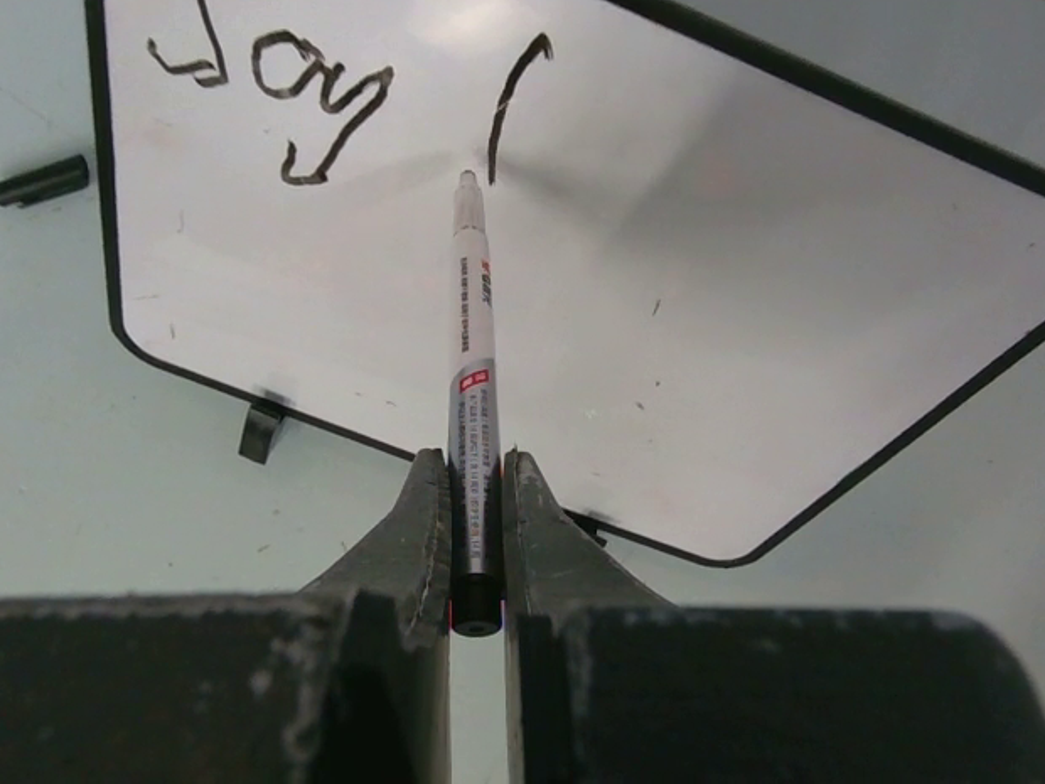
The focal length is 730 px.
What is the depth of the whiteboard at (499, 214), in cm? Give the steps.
Real span ~ 30.7 cm
Opposite edges: (93, 69), (979, 386)
Span in the image = sqrt((979 - 93)**2 + (386 - 69)**2) = 941 px
Depth = focal length * real span / span in the image = 730 * 30.7 / 941 = 23.8 cm
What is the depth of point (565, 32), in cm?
19.2
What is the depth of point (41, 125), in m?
0.334
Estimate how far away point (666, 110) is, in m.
0.202
